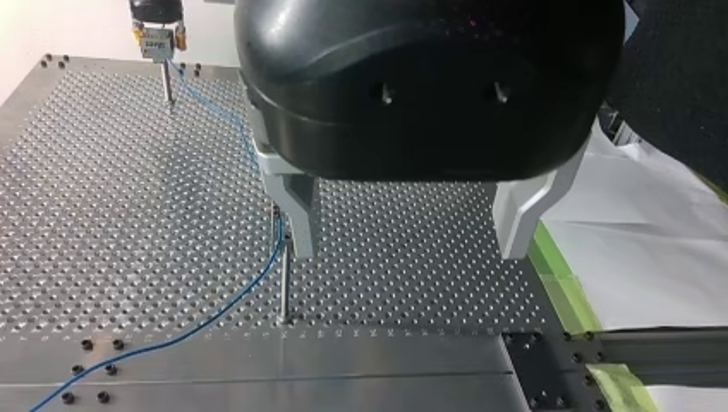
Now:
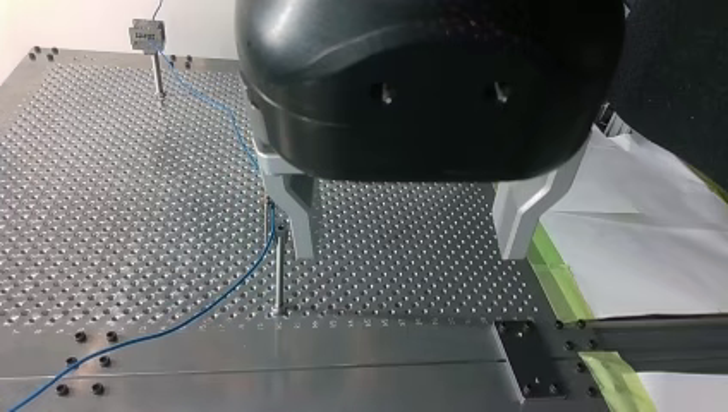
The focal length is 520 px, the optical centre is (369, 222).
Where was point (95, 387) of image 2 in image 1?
[100, 395]
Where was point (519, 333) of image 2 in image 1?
[526, 345]
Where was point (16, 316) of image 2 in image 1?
[23, 323]
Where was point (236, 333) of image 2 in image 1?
[241, 343]
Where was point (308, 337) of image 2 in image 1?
[313, 347]
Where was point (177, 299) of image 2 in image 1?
[183, 307]
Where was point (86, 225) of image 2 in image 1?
[94, 232]
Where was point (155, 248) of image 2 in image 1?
[162, 255]
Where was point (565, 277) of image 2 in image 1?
[573, 288]
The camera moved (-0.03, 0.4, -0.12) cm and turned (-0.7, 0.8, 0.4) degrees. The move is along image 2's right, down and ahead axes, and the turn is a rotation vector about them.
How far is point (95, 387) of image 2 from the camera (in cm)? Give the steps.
In image 1: (100, 395)
Lens distortion: small
Without the rotation = (100, 395) rotated by (0.7, -0.8, -0.4) degrees = (93, 391)
Shift in y = 391 - 387 = 4 px, too small to triangulate
Depth by eye: about 49.2 cm
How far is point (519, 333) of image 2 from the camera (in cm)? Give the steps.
In image 1: (526, 345)
Lens distortion: small
Without the rotation = (526, 345) rotated by (0.7, -0.8, -0.4) degrees = (519, 337)
Shift in y = 337 - 333 = 4 px, too small to triangulate
Depth by eye: about 60.5 cm
